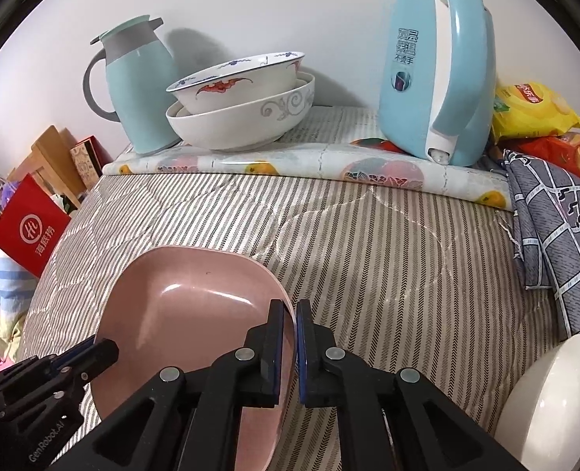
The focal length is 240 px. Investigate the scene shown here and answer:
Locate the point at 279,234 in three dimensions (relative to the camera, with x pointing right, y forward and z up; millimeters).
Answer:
(-9, 212, 1)

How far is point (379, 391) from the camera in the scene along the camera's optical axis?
60 mm

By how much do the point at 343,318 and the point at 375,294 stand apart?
0.03 m

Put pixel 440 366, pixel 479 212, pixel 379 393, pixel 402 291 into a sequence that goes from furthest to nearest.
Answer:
pixel 479 212 → pixel 402 291 → pixel 440 366 → pixel 379 393

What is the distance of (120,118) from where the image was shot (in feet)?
0.96

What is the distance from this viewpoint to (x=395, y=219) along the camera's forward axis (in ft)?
0.67

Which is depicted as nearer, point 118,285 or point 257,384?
point 257,384

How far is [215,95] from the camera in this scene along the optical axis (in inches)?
8.22

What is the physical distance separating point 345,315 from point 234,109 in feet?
0.67

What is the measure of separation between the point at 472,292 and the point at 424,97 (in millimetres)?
182

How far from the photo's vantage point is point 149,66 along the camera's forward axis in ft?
0.81

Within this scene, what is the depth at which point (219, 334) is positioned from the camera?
0.441ft

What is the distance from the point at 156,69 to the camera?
25.7cm

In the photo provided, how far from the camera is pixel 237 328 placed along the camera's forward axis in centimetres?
13.6

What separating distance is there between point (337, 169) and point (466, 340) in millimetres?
188

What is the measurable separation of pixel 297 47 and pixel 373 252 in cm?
32.4

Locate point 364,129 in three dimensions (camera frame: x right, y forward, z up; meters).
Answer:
(0.100, 0.294, 0.145)

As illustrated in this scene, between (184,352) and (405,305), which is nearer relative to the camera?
(184,352)

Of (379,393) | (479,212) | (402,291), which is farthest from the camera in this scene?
(479,212)

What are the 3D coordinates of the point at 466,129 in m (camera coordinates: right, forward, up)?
(0.177, 0.177, 0.109)

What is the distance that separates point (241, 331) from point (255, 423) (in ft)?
0.19

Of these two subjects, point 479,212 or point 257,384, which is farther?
point 479,212

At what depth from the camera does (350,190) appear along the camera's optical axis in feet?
0.75
